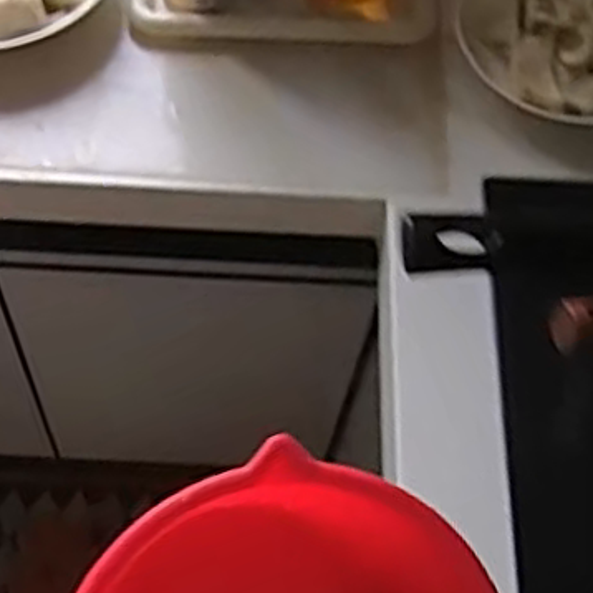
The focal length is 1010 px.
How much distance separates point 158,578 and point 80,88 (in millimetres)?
451

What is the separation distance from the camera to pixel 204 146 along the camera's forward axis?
749mm

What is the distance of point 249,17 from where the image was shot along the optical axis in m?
0.797

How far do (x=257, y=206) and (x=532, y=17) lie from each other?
25.1 centimetres

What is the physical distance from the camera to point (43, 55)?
2.522 ft

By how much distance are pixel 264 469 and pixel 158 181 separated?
1.286 ft

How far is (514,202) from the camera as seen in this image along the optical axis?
0.726 m

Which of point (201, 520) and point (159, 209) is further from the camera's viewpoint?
point (159, 209)

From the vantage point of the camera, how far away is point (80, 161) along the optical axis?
74.4 centimetres

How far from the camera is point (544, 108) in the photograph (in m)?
0.750

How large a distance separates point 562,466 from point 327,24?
394mm

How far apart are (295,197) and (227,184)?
0.162 feet

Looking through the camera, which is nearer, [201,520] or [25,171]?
[201,520]

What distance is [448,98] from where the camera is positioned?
2.512 ft

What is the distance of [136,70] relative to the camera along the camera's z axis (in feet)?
2.569

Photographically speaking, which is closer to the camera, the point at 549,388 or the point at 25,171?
the point at 25,171

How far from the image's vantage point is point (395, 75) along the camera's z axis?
30.70 inches

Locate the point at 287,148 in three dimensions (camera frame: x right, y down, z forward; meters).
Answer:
(-0.007, -0.106, 0.740)

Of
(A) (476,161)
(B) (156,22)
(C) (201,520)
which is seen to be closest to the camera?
(C) (201,520)

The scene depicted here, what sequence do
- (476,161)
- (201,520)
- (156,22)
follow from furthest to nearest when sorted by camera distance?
(156,22), (476,161), (201,520)

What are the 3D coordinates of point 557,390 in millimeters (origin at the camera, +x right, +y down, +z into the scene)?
(207, 75, 815)

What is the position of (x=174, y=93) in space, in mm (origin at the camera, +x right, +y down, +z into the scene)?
(-92, -152, 771)

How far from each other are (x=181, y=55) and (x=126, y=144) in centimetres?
8.9
